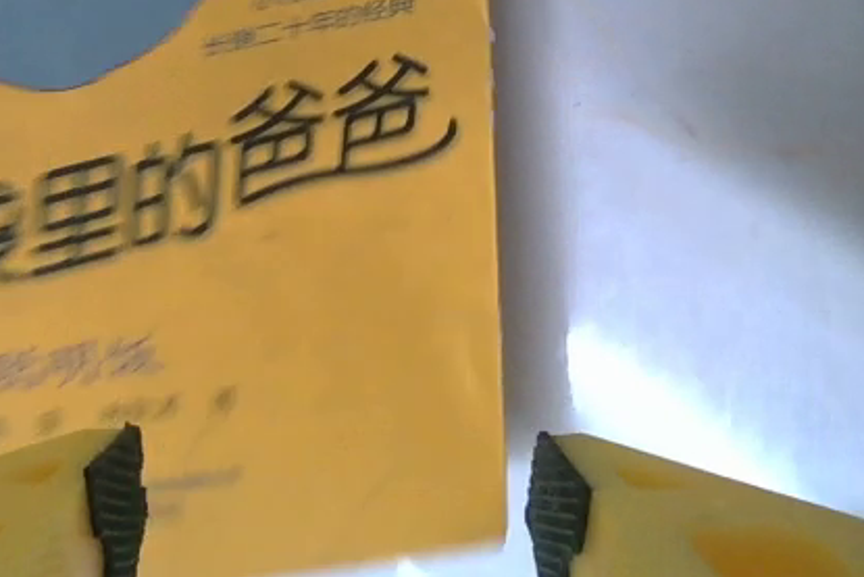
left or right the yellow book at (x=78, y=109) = left
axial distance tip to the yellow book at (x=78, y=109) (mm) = 53
